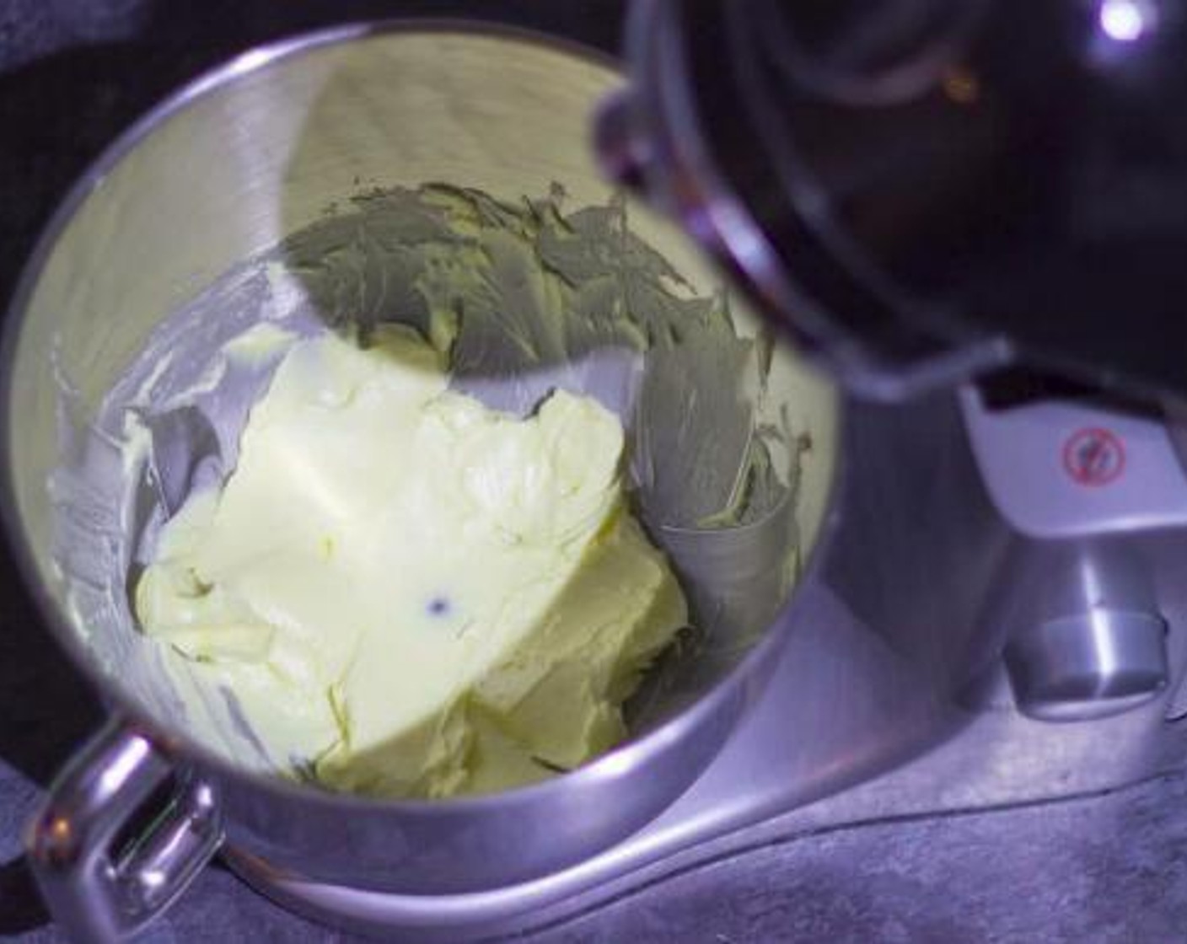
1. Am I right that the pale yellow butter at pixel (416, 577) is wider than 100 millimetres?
yes
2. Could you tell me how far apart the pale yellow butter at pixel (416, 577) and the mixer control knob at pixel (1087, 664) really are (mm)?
224 millimetres
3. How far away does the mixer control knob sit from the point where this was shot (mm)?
802 millimetres
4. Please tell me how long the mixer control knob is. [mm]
42 millimetres
